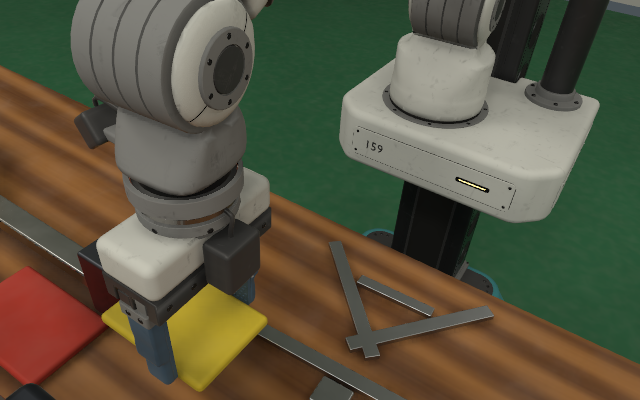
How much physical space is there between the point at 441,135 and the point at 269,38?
8.241 feet

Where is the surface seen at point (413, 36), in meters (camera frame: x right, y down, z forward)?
(0.135, -0.236, 0.750)

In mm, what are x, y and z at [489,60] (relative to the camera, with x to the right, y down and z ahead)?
(240, -197, 737)

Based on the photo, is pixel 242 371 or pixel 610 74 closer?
pixel 242 371

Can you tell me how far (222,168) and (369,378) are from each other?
0.832 ft

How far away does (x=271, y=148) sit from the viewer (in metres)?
2.154

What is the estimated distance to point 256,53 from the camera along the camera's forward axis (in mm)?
2879

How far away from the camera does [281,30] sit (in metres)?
3.161

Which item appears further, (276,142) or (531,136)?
(276,142)

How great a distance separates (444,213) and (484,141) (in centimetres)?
40.1

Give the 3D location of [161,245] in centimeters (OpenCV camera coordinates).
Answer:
(-9.1, 2.6, 29.9)

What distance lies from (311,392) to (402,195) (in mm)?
767

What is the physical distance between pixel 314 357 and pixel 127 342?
167mm

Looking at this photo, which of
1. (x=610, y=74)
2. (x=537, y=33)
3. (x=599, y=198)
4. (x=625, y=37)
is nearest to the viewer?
(x=537, y=33)

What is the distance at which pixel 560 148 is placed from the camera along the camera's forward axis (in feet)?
2.397

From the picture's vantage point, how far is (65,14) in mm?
3161

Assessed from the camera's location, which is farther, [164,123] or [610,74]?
[610,74]

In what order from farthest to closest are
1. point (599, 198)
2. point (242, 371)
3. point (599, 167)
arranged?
point (599, 167) → point (599, 198) → point (242, 371)

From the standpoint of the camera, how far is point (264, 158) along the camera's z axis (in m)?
2.095

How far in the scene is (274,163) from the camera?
81.57 inches

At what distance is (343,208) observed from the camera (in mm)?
1878

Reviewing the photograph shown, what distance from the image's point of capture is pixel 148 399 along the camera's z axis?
0.421 metres

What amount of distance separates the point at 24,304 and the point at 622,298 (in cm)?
167.6
